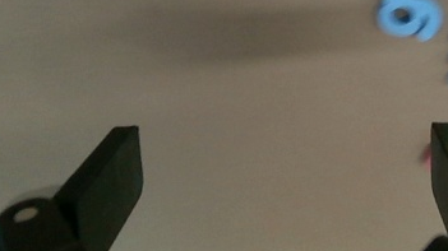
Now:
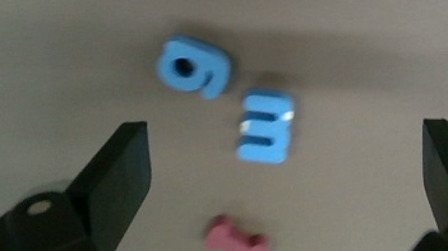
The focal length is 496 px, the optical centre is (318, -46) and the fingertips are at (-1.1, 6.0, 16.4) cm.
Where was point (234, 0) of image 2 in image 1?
out of view
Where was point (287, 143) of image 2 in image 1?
out of view
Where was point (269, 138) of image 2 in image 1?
out of view
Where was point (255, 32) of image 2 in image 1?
out of view
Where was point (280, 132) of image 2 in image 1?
out of view
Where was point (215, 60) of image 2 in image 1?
[427, 6]
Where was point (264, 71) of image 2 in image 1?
out of view
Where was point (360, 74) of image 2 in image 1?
out of view
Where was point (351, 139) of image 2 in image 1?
out of view
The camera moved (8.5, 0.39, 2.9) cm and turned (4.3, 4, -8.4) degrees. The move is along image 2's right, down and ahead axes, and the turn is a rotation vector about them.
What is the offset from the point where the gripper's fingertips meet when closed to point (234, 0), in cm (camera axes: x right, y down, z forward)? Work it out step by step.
Same point in image 1: out of view, so can't triangulate
Estimated depth ≈ 23.5 cm
Right of the camera = (x - centre x) · depth / focal length = (234 - 318) · 23.5 / 496 = -4.0 cm
Down from the camera = (y - centre y) · depth / focal length = (0 - (-46)) · 23.5 / 496 = 2.2 cm
From the fingertips = (right, down, depth) - fingertips = (-4.0, 2.2, 23.5) - (-1.1, 6.0, 16.4) = (-2.9, -3.8, 7.1) cm
Would closing now pinch that exact spot? no
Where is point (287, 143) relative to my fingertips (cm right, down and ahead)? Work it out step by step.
Same point in image 1: out of view, so can't triangulate
Estimated depth ≈ 24.5 cm
Right of the camera = (x - centre x) · depth / focal length = (287 - 318) · 24.5 / 496 = -1.5 cm
Down from the camera = (y - centre y) · depth / focal length = (143 - (-46)) · 24.5 / 496 = 9.3 cm
From the fingertips = (right, down, depth) - fingertips = (-1.5, 9.3, 24.5) - (-1.1, 6.0, 16.4) = (-0.4, 3.3, 8.1) cm
Would closing now pinch that exact spot? no
